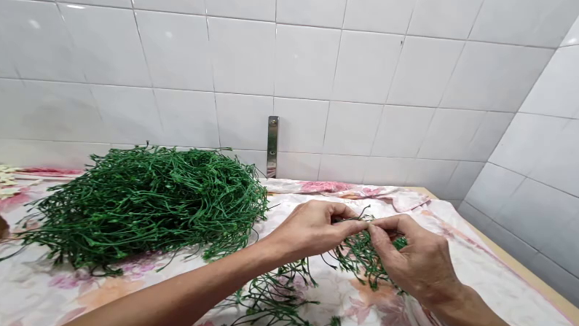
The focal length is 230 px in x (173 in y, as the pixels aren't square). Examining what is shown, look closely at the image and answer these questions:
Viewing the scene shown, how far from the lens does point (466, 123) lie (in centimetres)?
64.8

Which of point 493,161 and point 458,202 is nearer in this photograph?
point 493,161

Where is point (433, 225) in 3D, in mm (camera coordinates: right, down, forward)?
(334, 190, 507)

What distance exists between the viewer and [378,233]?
11.15 inches

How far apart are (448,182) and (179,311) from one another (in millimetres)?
849

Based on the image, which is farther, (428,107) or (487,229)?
(487,229)

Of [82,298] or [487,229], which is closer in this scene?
[82,298]

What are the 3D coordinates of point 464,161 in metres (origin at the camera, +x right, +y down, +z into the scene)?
(0.564, -0.008, 0.713)

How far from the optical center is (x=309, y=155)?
0.70 m

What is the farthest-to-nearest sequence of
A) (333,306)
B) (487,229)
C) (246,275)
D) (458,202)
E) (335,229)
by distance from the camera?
1. (458,202)
2. (487,229)
3. (333,306)
4. (335,229)
5. (246,275)

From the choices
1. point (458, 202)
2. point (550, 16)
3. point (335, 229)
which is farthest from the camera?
point (458, 202)

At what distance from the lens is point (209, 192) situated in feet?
1.42

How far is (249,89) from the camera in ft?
2.00

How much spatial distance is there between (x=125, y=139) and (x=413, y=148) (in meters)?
0.83

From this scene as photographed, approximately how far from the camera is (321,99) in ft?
2.02

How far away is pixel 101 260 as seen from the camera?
0.39 m

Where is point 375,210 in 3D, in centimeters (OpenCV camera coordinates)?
(21.6, 15.7, 56.1)

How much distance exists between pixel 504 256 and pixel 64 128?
1109 millimetres

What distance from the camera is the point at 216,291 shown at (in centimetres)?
23.0

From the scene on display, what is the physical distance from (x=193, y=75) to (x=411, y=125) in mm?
593

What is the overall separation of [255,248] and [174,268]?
24.3 centimetres

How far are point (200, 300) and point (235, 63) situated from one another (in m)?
0.60

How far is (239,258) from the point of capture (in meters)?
0.23
